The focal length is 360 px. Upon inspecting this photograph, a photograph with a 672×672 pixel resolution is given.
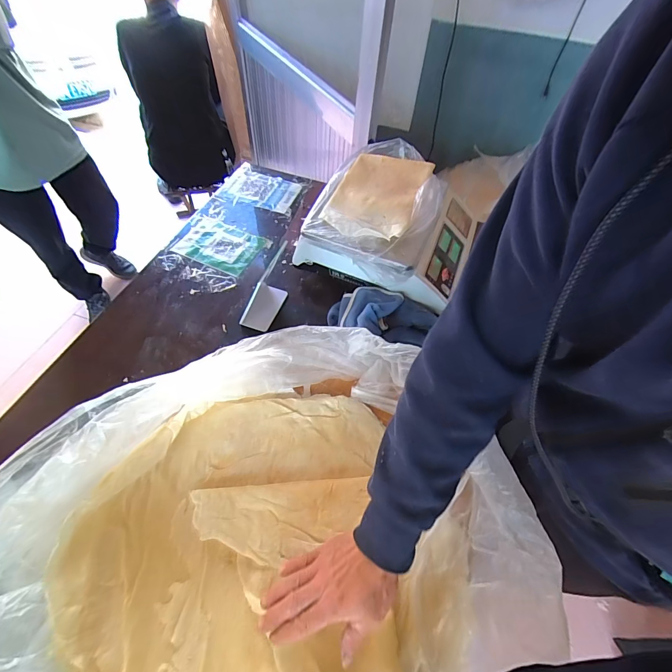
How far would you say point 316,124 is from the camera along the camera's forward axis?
1.277 m

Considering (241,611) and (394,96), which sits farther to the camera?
(394,96)

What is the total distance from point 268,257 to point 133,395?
415 mm

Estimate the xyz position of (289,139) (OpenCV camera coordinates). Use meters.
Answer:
(-0.210, -0.886, 1.615)

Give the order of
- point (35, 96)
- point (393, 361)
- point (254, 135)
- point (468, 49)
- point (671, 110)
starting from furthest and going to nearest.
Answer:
point (254, 135) > point (468, 49) > point (35, 96) > point (393, 361) > point (671, 110)

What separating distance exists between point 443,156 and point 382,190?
977mm

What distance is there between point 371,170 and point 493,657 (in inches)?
32.47

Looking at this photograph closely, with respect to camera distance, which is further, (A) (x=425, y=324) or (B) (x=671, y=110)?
(A) (x=425, y=324)

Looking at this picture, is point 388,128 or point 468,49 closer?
point 468,49

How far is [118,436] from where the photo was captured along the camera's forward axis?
492 millimetres

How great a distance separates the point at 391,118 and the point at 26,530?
151.3cm

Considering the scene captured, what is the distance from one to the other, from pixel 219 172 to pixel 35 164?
0.763 meters

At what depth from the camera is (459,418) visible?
1.145ft

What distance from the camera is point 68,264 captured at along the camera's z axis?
4.313 ft

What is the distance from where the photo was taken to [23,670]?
35.1 centimetres

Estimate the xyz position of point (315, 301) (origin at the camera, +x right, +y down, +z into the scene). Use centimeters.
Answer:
(-4.3, -7.2, 75.2)

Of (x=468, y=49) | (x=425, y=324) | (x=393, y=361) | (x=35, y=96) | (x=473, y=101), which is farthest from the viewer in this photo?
(x=473, y=101)

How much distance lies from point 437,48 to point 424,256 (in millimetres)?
983

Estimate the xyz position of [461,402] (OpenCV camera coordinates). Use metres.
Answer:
(0.120, 0.063, 0.341)

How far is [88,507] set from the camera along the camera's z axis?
455 millimetres

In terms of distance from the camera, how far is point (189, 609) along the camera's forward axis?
17.17 inches

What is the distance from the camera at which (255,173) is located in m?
0.971

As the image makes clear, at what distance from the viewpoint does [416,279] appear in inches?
26.26
